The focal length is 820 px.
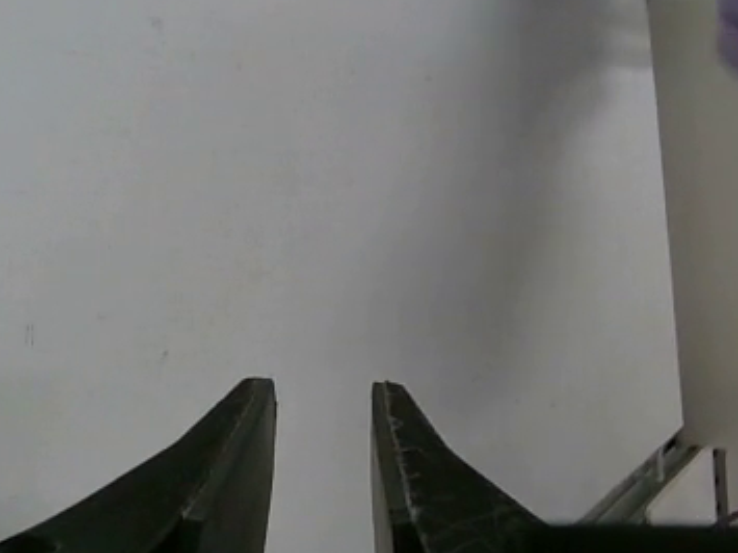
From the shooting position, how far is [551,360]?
0.55 metres

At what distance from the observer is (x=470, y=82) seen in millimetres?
476

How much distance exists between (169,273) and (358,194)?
12.0 centimetres

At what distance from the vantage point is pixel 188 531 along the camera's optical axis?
0.08m

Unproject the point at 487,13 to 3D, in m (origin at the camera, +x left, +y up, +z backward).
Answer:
(-0.071, 0.158, -0.498)

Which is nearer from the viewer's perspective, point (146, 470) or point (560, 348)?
point (146, 470)

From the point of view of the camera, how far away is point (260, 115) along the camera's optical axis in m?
0.33

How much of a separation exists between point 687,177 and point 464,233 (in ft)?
1.33

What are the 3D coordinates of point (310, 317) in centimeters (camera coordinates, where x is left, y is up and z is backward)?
(2.5, -1.8, -35.1)

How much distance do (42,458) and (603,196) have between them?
0.50 meters

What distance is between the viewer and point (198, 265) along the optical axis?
0.30 metres

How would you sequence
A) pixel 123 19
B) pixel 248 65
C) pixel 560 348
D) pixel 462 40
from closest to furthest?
pixel 123 19, pixel 248 65, pixel 462 40, pixel 560 348

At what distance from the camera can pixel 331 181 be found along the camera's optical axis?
0.37 m

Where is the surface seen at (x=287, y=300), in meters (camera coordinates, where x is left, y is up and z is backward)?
(0.034, -0.010, -0.339)

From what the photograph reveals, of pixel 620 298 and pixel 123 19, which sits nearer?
pixel 123 19

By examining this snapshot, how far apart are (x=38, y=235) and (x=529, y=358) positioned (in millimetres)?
343

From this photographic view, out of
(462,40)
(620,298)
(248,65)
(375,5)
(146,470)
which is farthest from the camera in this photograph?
(620,298)

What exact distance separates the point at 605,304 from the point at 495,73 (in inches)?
8.73

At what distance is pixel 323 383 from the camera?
1.167 feet

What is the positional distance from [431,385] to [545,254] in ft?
0.54

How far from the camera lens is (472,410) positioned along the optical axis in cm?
45.8

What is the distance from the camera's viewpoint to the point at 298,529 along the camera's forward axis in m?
0.34

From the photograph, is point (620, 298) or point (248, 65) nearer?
point (248, 65)
